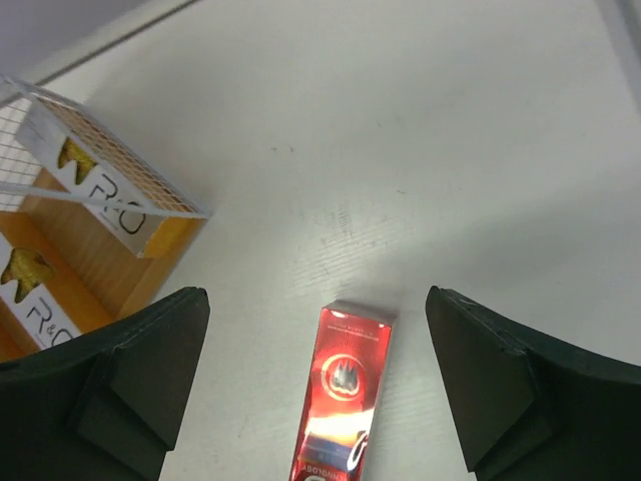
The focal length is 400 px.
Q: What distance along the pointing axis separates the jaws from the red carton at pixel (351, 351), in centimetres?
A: 4.6 centimetres
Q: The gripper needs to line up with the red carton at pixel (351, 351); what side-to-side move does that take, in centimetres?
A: Right: 2.8 centimetres
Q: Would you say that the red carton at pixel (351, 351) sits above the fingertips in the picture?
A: No
